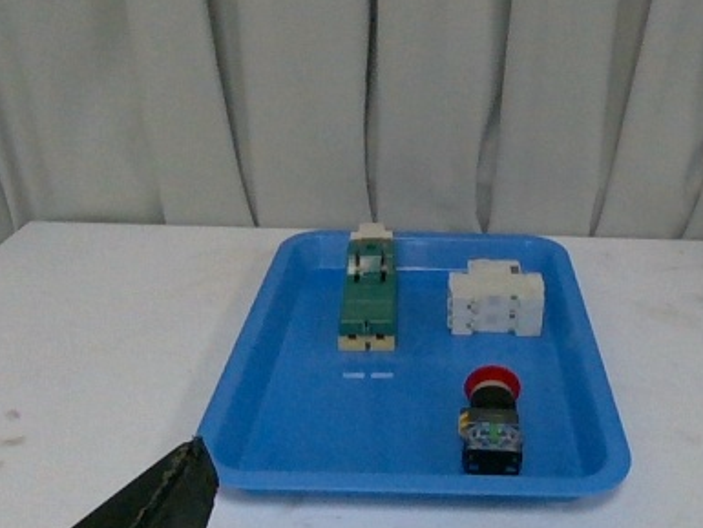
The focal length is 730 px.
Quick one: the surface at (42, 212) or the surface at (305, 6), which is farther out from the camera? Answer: the surface at (42, 212)
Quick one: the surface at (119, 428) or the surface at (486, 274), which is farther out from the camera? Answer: the surface at (486, 274)
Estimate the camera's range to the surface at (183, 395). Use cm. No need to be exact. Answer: 54 cm
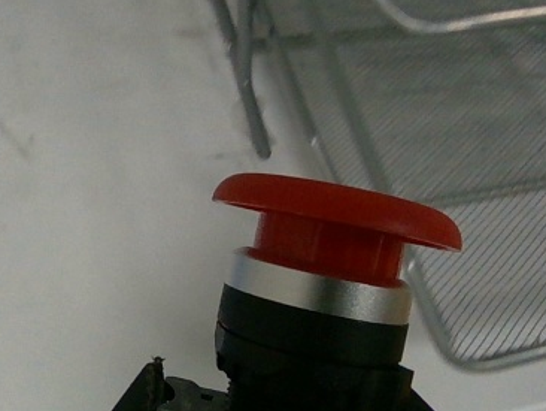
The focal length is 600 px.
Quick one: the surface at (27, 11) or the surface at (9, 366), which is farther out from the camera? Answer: the surface at (27, 11)
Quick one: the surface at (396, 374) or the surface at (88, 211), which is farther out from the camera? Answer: the surface at (88, 211)
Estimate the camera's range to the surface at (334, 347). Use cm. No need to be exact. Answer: 8 cm
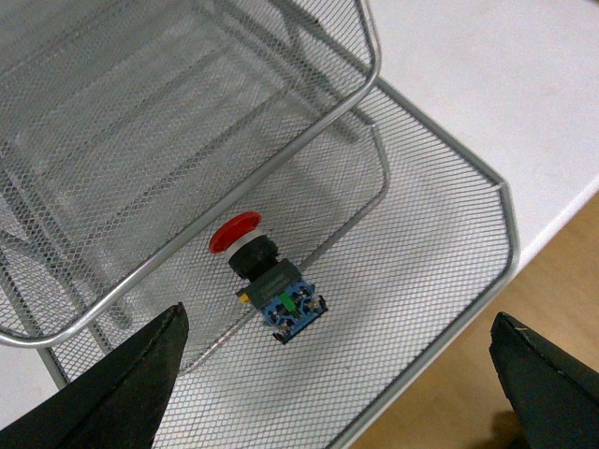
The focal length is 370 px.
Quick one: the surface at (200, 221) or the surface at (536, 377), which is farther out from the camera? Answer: the surface at (200, 221)
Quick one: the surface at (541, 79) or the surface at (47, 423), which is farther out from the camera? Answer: the surface at (541, 79)
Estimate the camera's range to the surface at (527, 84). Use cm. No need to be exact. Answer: 34 cm
